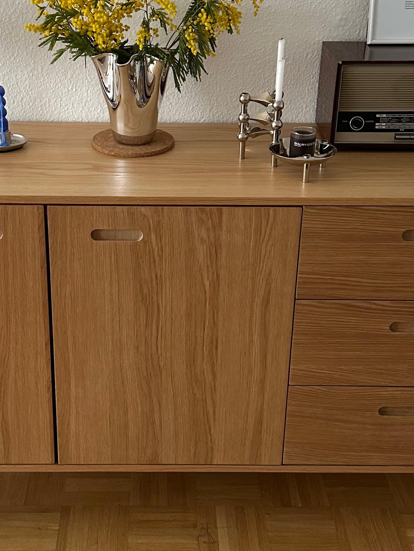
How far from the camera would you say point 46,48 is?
1.83 metres

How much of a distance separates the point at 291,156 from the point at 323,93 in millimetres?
260

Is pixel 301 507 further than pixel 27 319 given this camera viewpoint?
Yes

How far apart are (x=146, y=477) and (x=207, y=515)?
0.19 metres

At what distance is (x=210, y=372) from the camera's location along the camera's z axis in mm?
1737

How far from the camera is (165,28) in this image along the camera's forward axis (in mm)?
1757

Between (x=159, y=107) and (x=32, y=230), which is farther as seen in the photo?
(x=159, y=107)

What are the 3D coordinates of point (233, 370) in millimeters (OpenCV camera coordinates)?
(53, 197, 1737)

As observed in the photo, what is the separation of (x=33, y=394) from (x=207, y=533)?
0.56 meters

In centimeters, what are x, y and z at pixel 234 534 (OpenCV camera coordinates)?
(6, 60, 198)

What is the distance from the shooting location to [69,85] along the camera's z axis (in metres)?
1.89

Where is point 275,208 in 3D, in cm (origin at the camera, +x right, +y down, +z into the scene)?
(13, -13, 157)

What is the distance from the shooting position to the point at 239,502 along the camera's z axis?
6.77 feet

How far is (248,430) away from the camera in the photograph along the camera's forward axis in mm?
1812

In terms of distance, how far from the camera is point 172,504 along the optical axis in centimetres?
205

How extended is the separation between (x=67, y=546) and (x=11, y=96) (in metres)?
1.05

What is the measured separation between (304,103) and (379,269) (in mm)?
513

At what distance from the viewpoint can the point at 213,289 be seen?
165 cm

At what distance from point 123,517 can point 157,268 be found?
717 millimetres

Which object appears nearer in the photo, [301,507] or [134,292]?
[134,292]

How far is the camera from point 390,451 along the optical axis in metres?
1.85
